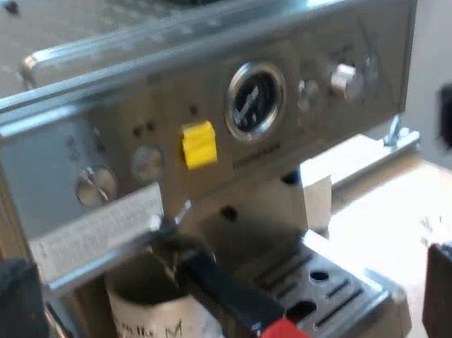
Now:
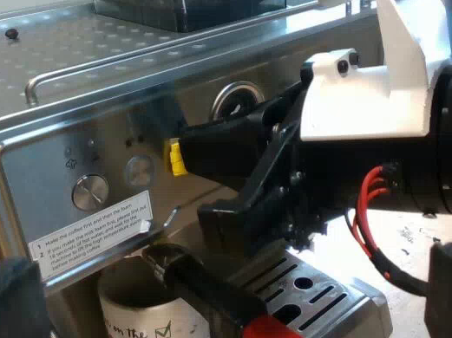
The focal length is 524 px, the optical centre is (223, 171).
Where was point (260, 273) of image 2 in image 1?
[273, 265]
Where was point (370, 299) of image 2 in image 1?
[389, 295]
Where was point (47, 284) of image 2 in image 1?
[50, 286]
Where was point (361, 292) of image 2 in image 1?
[379, 287]
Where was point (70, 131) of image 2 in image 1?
[73, 118]
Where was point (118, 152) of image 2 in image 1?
[125, 142]
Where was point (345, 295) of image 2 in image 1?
[363, 291]
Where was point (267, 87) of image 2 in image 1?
[287, 68]
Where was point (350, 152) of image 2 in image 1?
moved
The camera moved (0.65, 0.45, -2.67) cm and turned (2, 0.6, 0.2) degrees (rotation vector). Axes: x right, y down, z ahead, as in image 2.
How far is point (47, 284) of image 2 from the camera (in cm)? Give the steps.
In image 1: (50, 286)
Lens distortion: small
Without the rotation = (50, 286) rotated by (-2, -0.6, -0.2) degrees = (43, 306)
Parallax in y = 306 - 284 = 22 px
Pixels from centre = 306 - 171 = 135 px
Depth = (focal length × move down - pixels from centre × move ahead) / parallax = (524 × 0.45 - 135 × (-2.67)) / 22 = (235.8 - (-360.45)) / 22 = 596.25 / 22 = 27.1 cm
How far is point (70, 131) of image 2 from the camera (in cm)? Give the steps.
In image 1: (73, 118)
Lens distortion: small
Without the rotation = (73, 118) rotated by (-2, -0.6, -0.2) degrees = (67, 137)
Parallax in y = 137 - 131 = 6 px, too small to triangulate
Depth ≈ 24.8 cm
